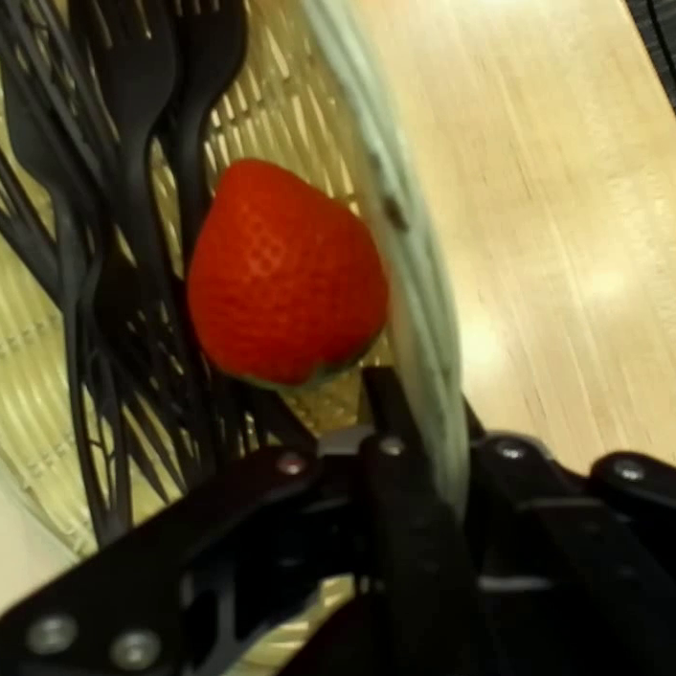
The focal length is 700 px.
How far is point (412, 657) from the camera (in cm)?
7.1
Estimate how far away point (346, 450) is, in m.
0.135
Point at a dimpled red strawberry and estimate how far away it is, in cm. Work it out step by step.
Location: (282, 272)
Opposite edges: (255, 381), (323, 192)
Apparent span = √((323 - 255)² + (381 - 192)²) = 201 px
Actual span ≈ 4.6 cm
Distance from the camera = focal length · actual span / apparent span = 700 · 4.6 / 201 = 16.0 cm
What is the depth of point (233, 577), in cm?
10.2
